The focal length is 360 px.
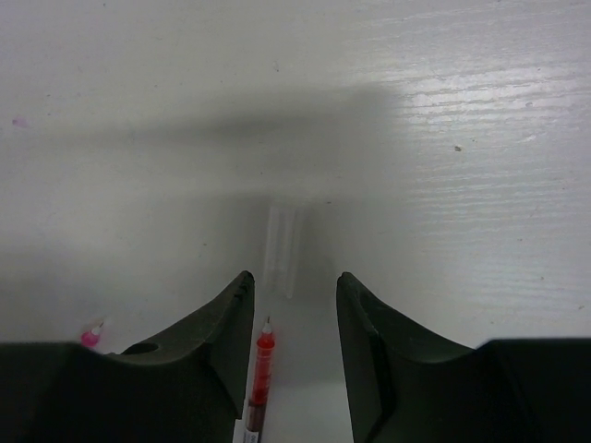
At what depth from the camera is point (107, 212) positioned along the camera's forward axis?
17.6cm

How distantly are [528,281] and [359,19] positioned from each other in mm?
126

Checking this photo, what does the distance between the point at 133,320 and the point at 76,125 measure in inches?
3.95

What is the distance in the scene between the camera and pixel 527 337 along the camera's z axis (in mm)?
156

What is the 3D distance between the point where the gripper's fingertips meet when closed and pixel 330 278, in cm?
2.2

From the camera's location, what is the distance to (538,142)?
137 millimetres

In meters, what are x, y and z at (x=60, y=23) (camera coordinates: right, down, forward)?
(-0.104, -0.087, 0.156)

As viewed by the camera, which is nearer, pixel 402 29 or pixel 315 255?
pixel 402 29

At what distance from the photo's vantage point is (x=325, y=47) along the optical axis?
0.462ft

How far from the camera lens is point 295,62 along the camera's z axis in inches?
5.67

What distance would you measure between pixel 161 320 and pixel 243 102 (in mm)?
117

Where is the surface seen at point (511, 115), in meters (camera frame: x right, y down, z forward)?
(0.080, -0.041, 0.136)

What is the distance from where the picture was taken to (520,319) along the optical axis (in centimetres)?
15.5

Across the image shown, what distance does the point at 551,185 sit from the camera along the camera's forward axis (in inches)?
5.50

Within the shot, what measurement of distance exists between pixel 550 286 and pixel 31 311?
0.851 feet

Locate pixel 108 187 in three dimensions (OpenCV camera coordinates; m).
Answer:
(-0.092, -0.017, 0.172)

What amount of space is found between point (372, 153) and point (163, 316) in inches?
5.14

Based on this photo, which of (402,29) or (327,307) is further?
(327,307)

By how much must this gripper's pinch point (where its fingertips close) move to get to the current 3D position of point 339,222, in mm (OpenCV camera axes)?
(19, -24, 9)

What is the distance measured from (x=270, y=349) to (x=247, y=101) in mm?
115

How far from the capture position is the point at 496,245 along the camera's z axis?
14.9 cm

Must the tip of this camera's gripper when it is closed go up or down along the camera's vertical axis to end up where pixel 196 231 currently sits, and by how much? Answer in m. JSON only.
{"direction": "up", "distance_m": 0.020}

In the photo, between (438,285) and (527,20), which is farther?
(438,285)

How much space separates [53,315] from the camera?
7.80 inches

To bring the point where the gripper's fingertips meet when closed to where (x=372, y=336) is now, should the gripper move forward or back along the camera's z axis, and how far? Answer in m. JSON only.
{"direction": "back", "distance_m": 0.067}
